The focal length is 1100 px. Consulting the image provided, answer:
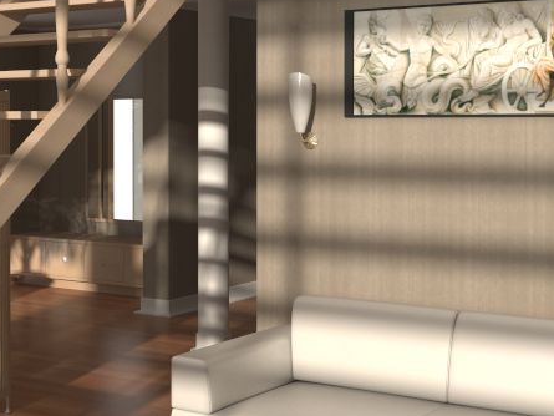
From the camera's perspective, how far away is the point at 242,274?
940 centimetres

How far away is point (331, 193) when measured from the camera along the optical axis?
5.16 meters

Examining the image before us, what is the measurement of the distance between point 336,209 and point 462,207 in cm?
61

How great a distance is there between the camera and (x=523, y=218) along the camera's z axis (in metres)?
4.71

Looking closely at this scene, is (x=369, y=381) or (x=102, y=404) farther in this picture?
(x=102, y=404)

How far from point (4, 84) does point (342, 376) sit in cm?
642

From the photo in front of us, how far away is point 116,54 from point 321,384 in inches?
63.3

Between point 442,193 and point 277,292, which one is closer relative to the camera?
point 442,193

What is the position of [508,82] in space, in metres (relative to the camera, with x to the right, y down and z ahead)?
(0.96, -0.53, 4.68)

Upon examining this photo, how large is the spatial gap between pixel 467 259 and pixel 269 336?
0.92 m

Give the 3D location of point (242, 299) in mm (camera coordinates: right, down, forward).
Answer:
(-297, 764, 9323)

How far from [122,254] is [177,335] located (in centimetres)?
180

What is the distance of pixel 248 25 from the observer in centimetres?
932

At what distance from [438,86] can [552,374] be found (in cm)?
134

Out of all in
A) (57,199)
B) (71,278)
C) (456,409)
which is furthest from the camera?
(57,199)

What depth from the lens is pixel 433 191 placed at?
16.1 ft

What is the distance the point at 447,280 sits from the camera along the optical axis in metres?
4.90

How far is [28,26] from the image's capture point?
10.3 meters

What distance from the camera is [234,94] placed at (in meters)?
9.18

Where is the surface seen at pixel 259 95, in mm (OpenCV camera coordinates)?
(-85, -545, 5324)

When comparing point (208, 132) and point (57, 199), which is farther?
point (57, 199)

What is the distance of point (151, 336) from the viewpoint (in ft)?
25.2

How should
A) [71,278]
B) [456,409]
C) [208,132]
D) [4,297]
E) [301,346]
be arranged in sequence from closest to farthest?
[456,409], [301,346], [4,297], [208,132], [71,278]
